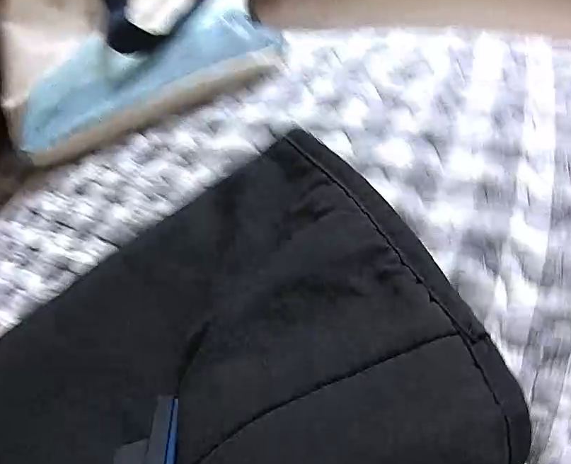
> is pixel (85,146) further away than 700 millimeters from cam
Answer in JSON.
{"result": false}
> Does pixel (540,81) or pixel (364,83) sit farther from the camera? Answer in JSON.
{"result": "pixel (364,83)"}
> Pixel (119,425) is how far from the camera in millimeters? Answer in JSON.
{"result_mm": 144}
